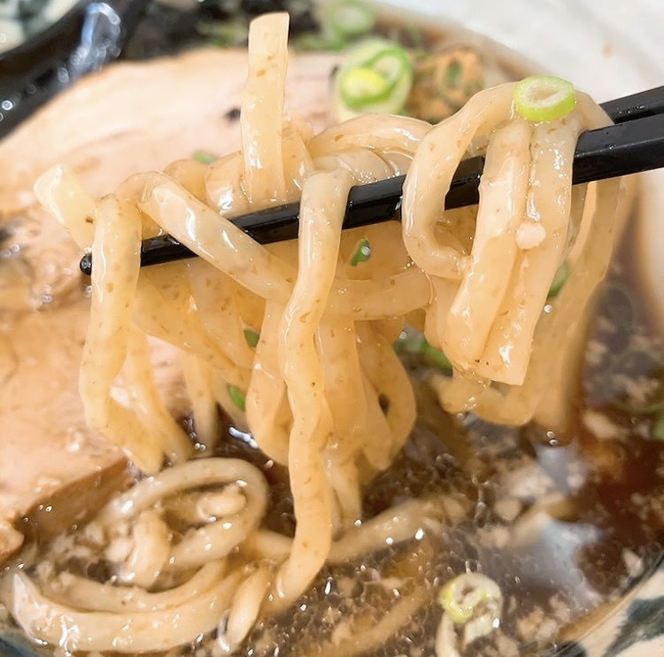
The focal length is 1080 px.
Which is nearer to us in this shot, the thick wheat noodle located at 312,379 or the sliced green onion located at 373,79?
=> the thick wheat noodle
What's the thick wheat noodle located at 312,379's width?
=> 5 millimeters
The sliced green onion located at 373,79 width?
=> 15 millimeters
